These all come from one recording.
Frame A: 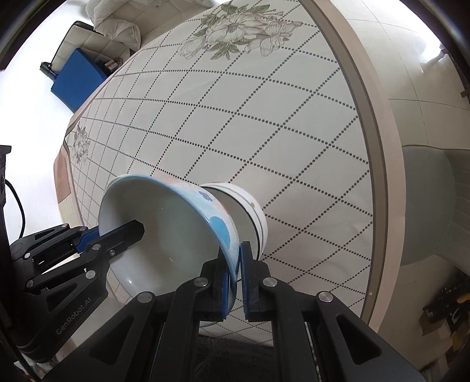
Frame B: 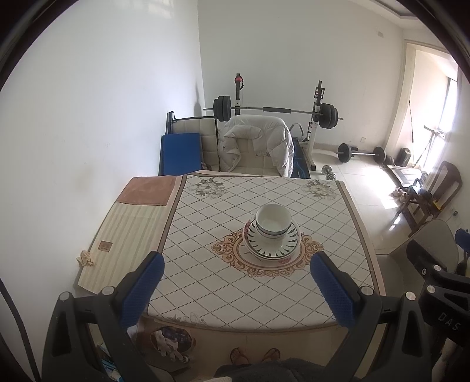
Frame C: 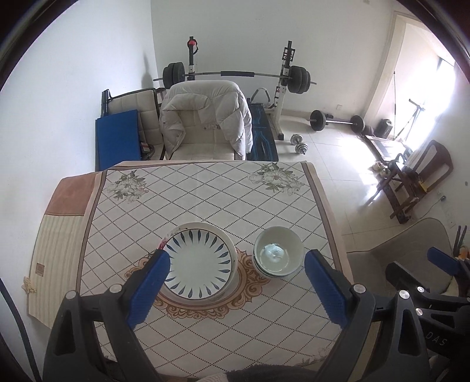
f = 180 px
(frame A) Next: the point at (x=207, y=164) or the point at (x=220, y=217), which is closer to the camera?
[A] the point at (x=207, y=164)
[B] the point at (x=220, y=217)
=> B
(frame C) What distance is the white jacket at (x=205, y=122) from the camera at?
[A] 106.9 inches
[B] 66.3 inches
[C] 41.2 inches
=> C
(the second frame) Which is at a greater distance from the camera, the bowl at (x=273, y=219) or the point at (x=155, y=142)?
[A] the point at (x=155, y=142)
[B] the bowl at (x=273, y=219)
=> A
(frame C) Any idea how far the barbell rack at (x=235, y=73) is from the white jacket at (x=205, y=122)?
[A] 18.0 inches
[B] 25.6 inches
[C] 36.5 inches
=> C
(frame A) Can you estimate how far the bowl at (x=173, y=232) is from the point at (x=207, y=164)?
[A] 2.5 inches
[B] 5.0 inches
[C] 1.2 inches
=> B
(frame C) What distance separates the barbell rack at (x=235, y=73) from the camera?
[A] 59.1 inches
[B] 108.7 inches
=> A
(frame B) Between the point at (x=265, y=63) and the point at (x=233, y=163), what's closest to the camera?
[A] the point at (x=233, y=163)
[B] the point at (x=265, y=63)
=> A
